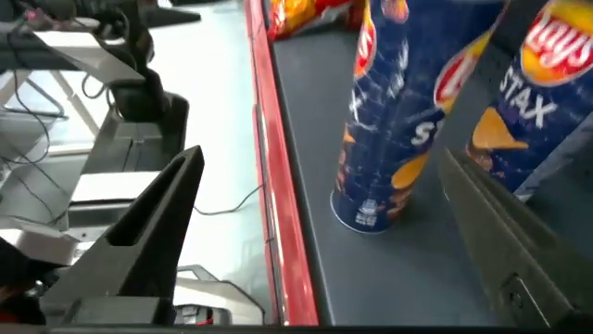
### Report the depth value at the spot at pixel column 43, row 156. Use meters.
1.66

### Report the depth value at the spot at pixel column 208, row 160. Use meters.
1.64

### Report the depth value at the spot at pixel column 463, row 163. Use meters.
0.10

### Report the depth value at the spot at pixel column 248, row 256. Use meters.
1.30

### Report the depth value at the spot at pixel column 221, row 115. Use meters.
1.88

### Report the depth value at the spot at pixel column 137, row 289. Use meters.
0.07

